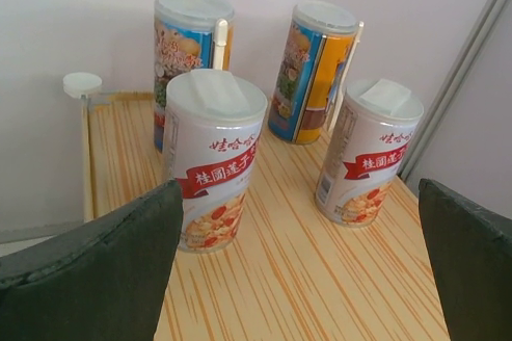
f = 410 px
Physically, the white-red can at pixel 379,117 is about 13.3 cm in length.
Comparing how far the white-red can at pixel 379,117 and the white lid at pixel 319,15 are from the camera, the farther is the white lid.
The estimated width of the white-red can at pixel 379,117 is 6.1 cm.
